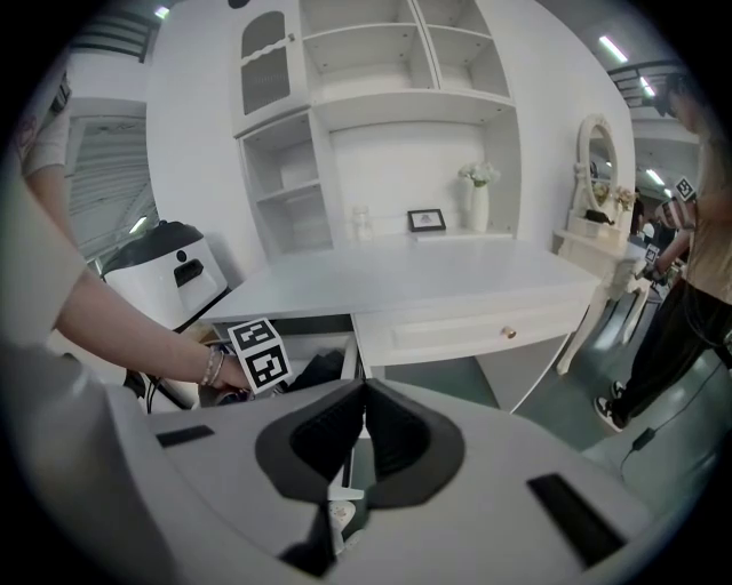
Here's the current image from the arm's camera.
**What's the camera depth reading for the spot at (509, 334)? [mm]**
Roughly 280 mm

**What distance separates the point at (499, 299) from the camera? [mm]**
Roughly 257 mm

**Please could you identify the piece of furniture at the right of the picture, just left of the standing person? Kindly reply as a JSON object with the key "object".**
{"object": "white dressing table with an oval mirror"}

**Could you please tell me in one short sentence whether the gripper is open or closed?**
The gripper appears to be closed, with its fingertips together.

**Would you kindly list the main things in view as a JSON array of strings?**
["white desk with shelves", "drawers", "vase with white flowers", "small black picture frame", "dressing table with oval mirror", "black-and-white square markers", "black and white machine", "people", "gripper"]

